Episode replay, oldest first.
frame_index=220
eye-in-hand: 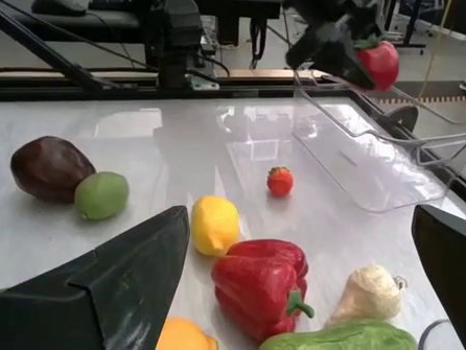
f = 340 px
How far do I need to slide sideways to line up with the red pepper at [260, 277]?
0.6 inches to the left.
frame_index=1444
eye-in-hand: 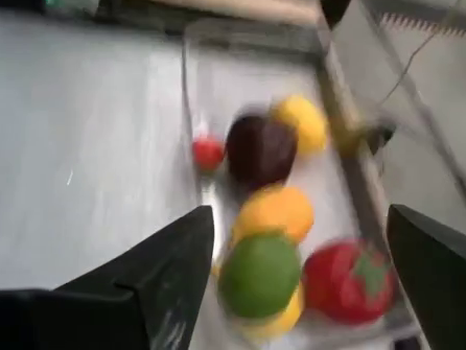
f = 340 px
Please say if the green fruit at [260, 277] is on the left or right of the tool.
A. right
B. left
B
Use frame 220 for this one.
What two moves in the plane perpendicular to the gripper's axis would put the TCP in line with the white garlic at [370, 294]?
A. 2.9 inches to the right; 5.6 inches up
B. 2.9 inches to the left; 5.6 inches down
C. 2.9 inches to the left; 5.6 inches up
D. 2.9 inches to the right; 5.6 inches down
D
